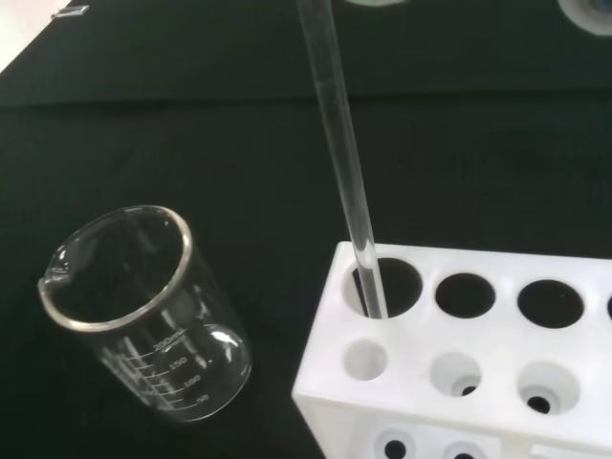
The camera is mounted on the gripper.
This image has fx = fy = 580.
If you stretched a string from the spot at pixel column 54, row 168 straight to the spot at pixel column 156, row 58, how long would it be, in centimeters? 16.0
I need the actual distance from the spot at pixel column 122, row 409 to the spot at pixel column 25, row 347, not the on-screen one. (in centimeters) 9.1
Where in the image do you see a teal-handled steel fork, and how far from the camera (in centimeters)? not visible
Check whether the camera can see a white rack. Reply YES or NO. YES
